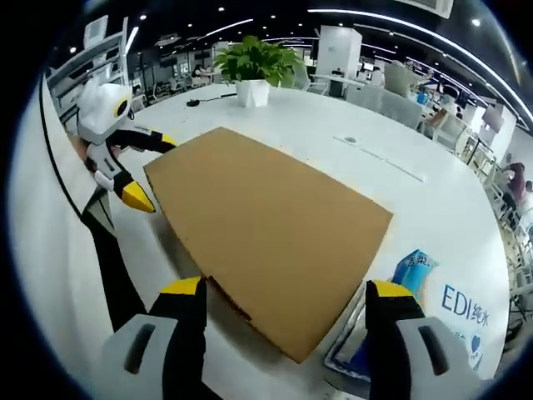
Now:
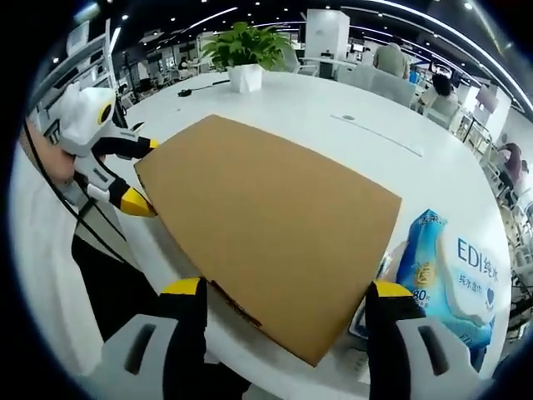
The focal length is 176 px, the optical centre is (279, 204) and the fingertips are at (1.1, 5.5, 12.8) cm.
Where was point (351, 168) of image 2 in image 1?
[346, 185]
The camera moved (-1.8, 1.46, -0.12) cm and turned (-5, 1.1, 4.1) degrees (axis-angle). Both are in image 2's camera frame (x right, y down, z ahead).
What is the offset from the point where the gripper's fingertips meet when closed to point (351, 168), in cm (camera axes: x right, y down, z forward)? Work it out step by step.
In image 1: (346, 185)
Lens distortion: small
With the camera's turn undone = (346, 185) rotated by (5, -1.1, -4.1) degrees = (341, 165)
Shift in x = 341 − 351 = -10 px
Pixels from centre = 341 − 279 = 62 px
Depth = (focal length × move right − pixels from centre × move ahead) / shift = (176 × (-1.8) − 62 × (-0.12)) / (-10) = (-316.8 − (-7.44)) / (-10) = -309.36 / (-10) = 30.9 cm
Right of the camera ≈ 13.7 cm
Down from the camera ≈ -6.8 cm
From the fingertips = (right, down, depth) − fingertips = (13.7, -6.8, 30.9) − (1.1, 5.5, 12.8) = (12.6, -12.3, 18.1) cm
Is that point where the fingertips would close? no
